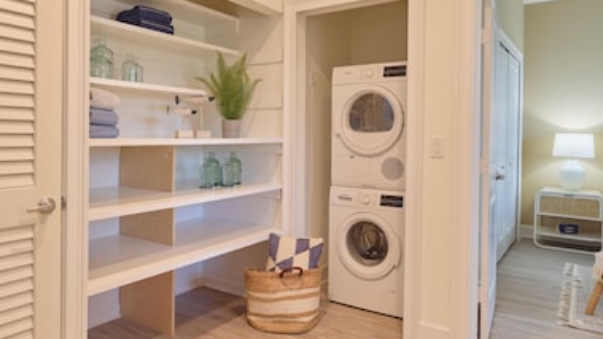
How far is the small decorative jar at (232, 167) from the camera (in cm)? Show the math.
Opposite edges: (232, 151), (232, 187)
Real size ≈ 24.9 cm
Apparent size = 187 - 151 = 36 px
Focal length ≈ 440 px
Depth = focal length * real size / apparent size = 440 * 24.9 / 36 = 304.3 cm
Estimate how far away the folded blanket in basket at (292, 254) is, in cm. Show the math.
Opposite edges: (268, 251), (323, 251)
Real size ≈ 35.4 cm
Apparent size = 323 - 268 = 55 px
Depth = focal length * real size / apparent size = 440 * 35.4 / 55 = 283.2 cm
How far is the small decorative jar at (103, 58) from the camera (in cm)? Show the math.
Opposite edges: (102, 39), (102, 78)
Real size ≈ 21.4 cm
Apparent size = 78 - 39 = 39 px
Depth = focal length * real size / apparent size = 440 * 21.4 / 39 = 241.4 cm
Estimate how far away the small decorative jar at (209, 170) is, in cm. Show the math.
Opposite edges: (211, 151), (211, 188)
Real size ≈ 24.8 cm
Apparent size = 188 - 151 = 37 px
Depth = focal length * real size / apparent size = 440 * 24.8 / 37 = 294.9 cm
